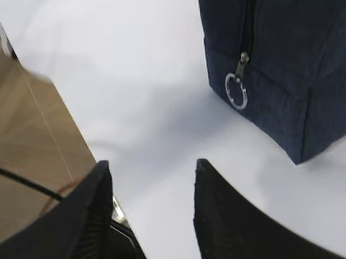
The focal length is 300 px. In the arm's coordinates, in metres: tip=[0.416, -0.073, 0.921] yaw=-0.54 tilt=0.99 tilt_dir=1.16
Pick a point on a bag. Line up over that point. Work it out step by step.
Bag: pixel (285, 63)
Spot straight below the gripper: (184, 240)
Offset right in the image ≈ 0.081 m
Offset up in the image ≈ 0.086 m
Image right, in the arm's axes = (cos(yaw), sin(yaw)) = (cos(-0.54), sin(-0.54)) = (0.858, -0.514)
Image up, in the arm's axes = (-sin(yaw), cos(yaw)) = (0.514, 0.858)
Move = offset right · image right + offset up · image up = 0.081 · (0.858, -0.514) + 0.086 · (0.514, 0.858) = (0.114, 0.032) m
Goal = tip + move = (0.416, -0.073) + (0.114, 0.032) = (0.530, -0.041) m
Distance to move = √(0.114² + 0.032²) = 0.118 m
Lined up before the move (within 0.02 m)? 0.118 ≥ 0.02, so no
